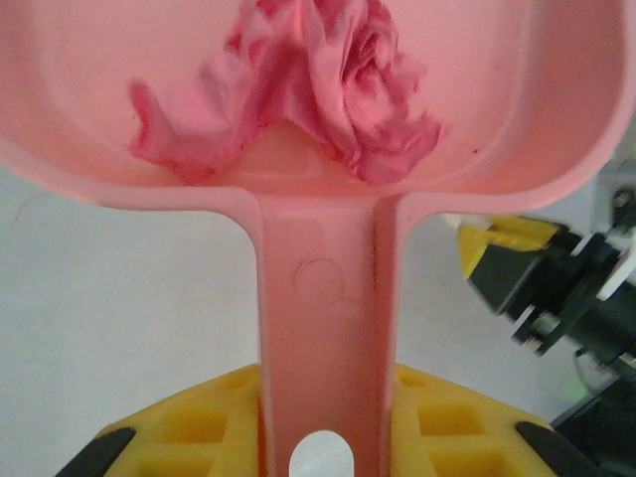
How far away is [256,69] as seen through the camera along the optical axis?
3.88 inches

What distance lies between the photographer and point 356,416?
76mm

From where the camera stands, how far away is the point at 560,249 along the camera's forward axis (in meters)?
0.270

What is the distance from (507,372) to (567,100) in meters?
0.409

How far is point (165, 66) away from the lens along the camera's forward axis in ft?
0.325

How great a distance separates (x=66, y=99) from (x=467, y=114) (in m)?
0.106

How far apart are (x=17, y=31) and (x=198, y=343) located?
0.295 m

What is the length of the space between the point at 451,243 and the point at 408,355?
0.135 m

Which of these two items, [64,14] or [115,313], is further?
[115,313]

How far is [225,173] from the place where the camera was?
0.332ft

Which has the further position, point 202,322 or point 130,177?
point 202,322

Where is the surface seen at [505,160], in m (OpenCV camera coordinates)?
(0.052, -0.021, 0.107)

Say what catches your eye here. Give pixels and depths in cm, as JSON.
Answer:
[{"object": "crumpled pink paper wad", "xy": [328, 89], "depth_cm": 10.0}, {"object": "pink dustpan", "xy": [328, 278], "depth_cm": 7.3}]

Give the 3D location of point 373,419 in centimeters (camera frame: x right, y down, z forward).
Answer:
(1.1, 3.5, 7.6)

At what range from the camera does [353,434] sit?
75 millimetres

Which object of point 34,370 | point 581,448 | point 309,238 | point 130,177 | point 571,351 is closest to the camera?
point 309,238

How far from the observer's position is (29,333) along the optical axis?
0.310 metres

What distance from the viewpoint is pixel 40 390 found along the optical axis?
305 mm
